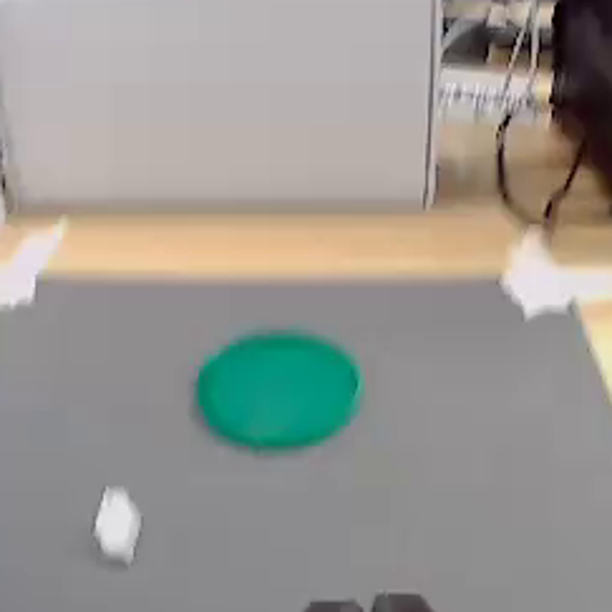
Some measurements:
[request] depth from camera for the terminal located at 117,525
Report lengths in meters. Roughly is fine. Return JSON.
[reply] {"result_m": 0.26}
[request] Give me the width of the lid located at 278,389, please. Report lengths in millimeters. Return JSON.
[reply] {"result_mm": 86}
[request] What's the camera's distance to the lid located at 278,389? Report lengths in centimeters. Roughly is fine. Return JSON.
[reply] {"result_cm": 36}
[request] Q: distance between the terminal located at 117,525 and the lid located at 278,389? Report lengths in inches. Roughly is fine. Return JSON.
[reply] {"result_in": 5}
